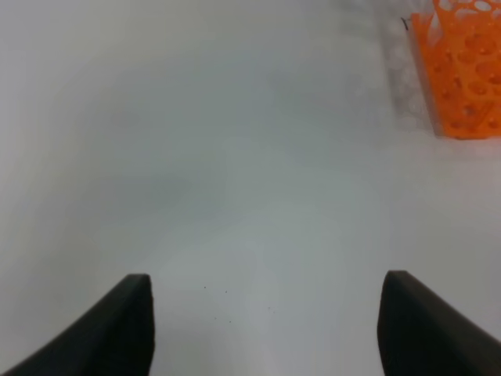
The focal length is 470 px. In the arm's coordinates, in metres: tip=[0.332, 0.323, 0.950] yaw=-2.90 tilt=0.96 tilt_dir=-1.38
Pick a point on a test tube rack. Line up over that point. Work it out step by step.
Test tube rack: pixel (462, 70)
Spot straight below the gripper: below the picture
Offset right in the picture ≈ 0.172 m
Offset up in the picture ≈ 0.237 m
Picture right, in the arm's axes = (cos(yaw), sin(yaw)) = (cos(-2.90), sin(-2.90)) = (-0.971, -0.239)
Picture up, in the arm's axes = (-sin(yaw), cos(yaw)) = (0.239, -0.971)
Move = offset right × picture right + offset up × picture up = 0.172 × (-0.971, -0.239) + 0.237 × (0.239, -0.971) = (-0.110, -0.271) m
New position = tip + move = (0.332, 0.323) + (-0.110, -0.271) = (0.222, 0.052) m
Distance to move = √((-0.110)² + (-0.271)²) = 0.292 m
Lined up already (within 0.02 m)? 0.292 ≥ 0.02, so no
